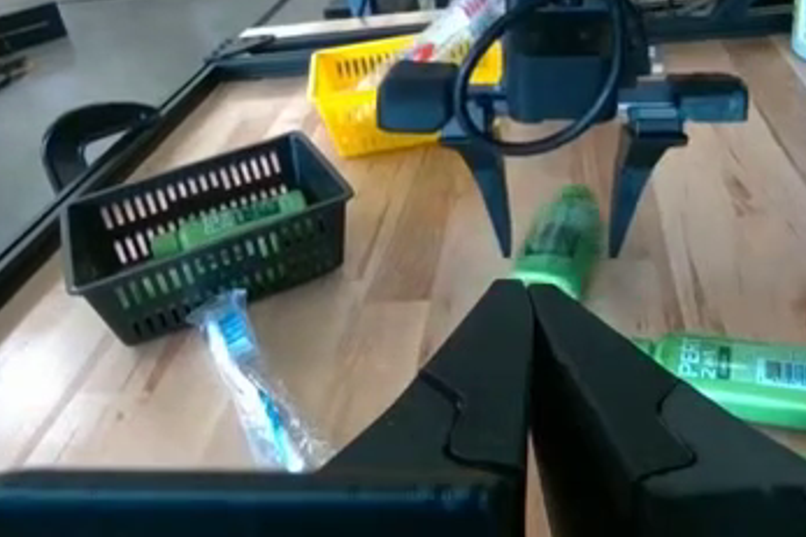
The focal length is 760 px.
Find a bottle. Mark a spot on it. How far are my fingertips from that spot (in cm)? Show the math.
Where the fingertips would meet: pixel (525, 331), depth ~ 11.0 cm
Bottle: pixel (556, 240), depth ~ 41.0 cm
Forward = object depth - fingertip depth = 41.0 - 11.0 = 30.0 cm
Right of the fingertips ~ 4.5 cm
Down from the fingertips ~ 0.3 cm
Distance = sqrt(forward**2 + right**2 + down**2) = sqrt(30.0**2 + 4.5**2 + 0.3**2) = 30.3 cm
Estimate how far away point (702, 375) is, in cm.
31.5
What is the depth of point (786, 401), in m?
0.300
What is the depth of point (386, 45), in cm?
64.2
